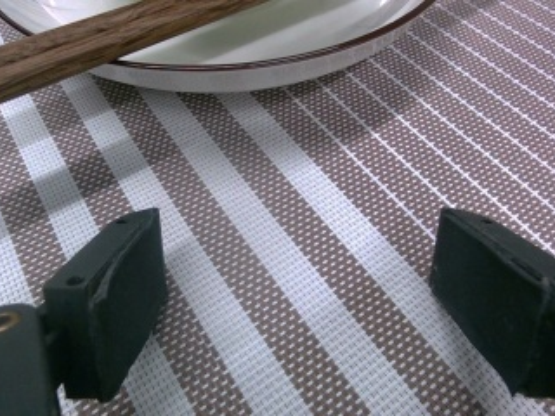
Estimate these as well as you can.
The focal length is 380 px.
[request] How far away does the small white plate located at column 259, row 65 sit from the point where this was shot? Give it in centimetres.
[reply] 10.1 centimeters
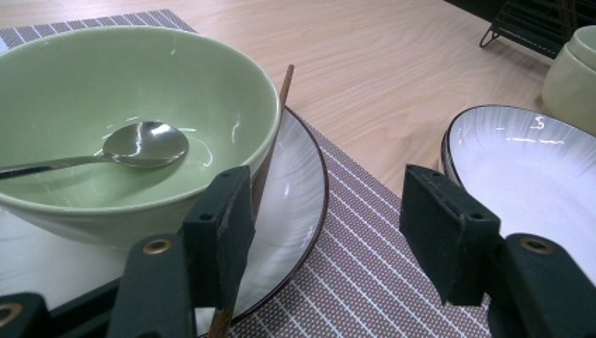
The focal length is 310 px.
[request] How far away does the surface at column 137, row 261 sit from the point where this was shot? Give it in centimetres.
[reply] 6.1 centimeters
